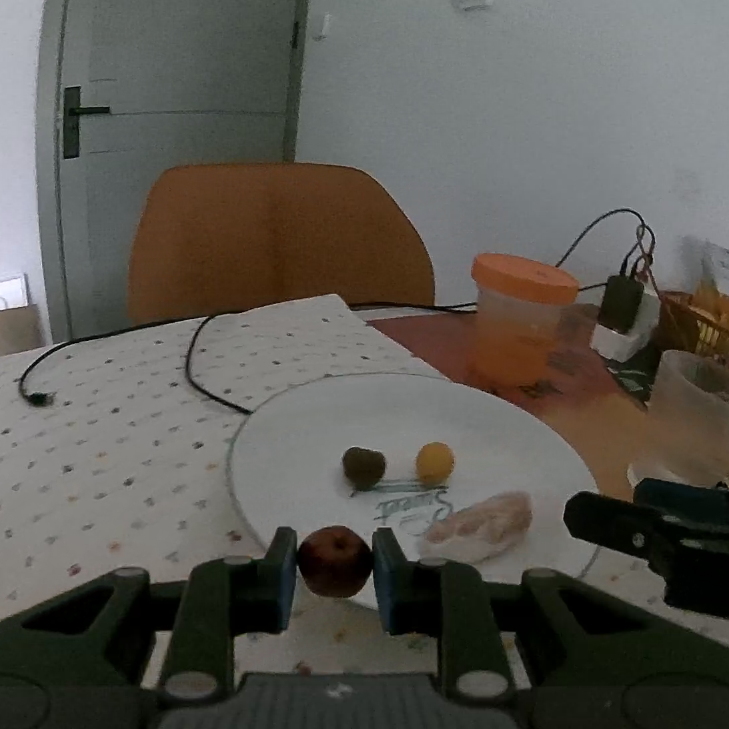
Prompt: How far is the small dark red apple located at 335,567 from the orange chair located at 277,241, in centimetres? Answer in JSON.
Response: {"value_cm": 66.8}

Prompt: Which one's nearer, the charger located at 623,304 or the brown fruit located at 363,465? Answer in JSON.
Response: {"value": "brown fruit"}

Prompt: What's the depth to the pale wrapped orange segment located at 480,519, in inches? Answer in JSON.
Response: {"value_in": 9.6}

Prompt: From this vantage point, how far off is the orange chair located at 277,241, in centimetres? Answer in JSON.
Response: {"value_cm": 71.6}

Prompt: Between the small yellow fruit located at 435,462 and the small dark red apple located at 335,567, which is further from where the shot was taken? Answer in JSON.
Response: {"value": "small yellow fruit"}

